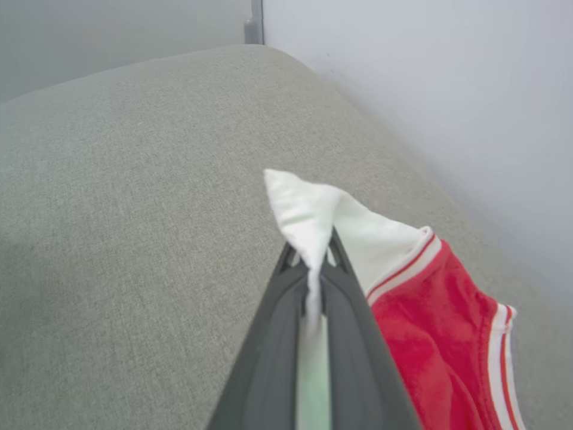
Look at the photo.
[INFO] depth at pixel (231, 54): 51 cm
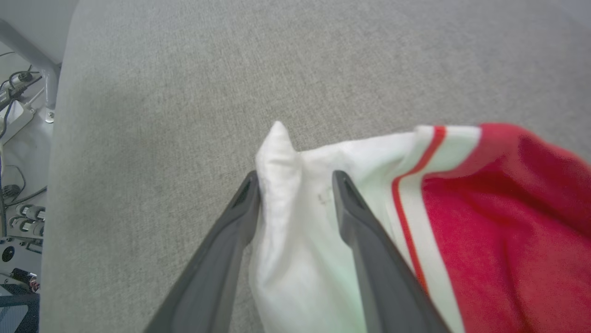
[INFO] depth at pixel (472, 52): 16 cm
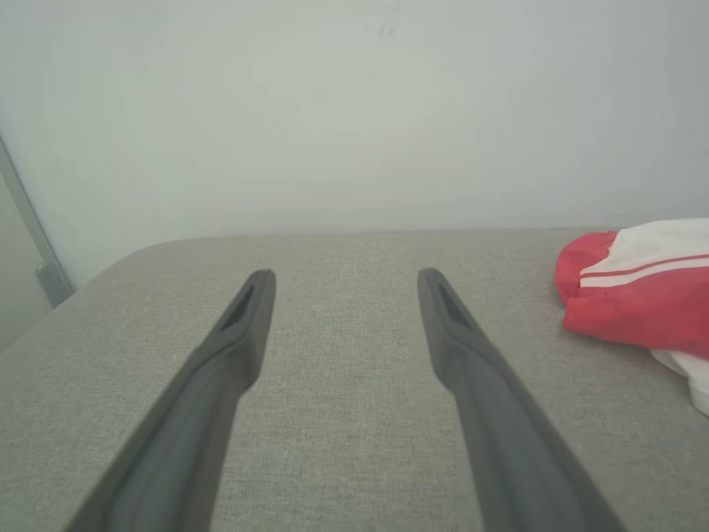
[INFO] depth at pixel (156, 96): 60 cm
